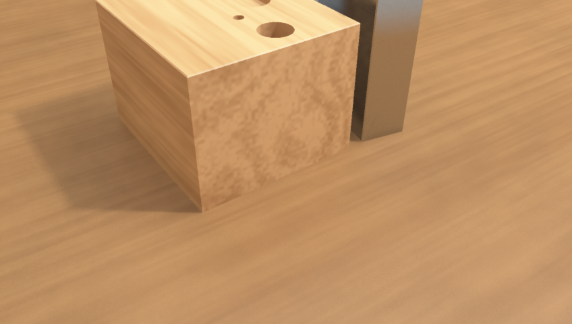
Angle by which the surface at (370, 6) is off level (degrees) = 90
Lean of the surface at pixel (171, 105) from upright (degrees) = 0
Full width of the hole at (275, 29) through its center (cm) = 1.6
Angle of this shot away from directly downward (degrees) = 53
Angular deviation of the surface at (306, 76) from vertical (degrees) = 0
